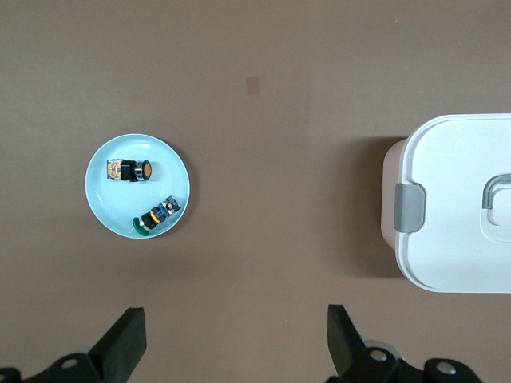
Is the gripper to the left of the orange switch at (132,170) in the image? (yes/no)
no
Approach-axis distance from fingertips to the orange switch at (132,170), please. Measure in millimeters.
Roughly 367 millimeters.
